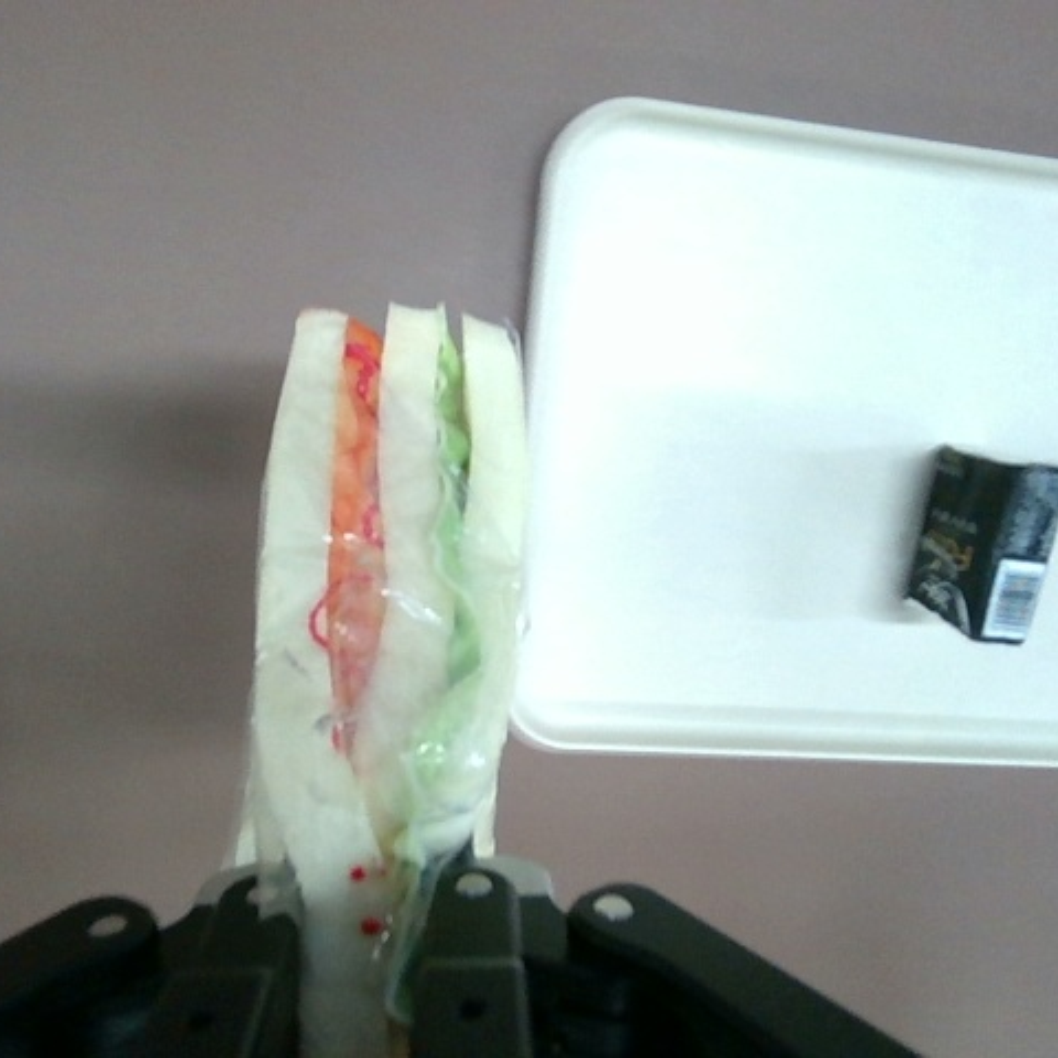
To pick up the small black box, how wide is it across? Roughly 5.0 cm.
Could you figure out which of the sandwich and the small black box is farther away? The small black box is more distant.
